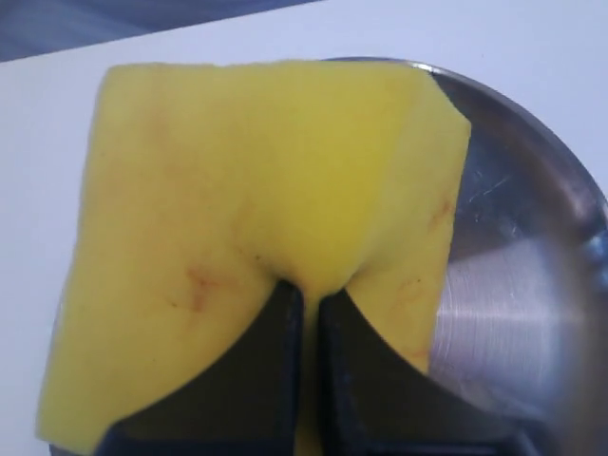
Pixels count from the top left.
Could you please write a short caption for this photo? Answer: A stained yellow item lies over a shiny metal dish as a dark gripper reaches in.
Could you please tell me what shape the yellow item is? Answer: It is roughly square, with four corners.
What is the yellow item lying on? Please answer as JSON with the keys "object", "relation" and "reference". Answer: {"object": "yellow item", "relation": "on", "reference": "round metal dish"}
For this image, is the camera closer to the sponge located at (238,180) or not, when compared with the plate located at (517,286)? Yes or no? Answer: yes
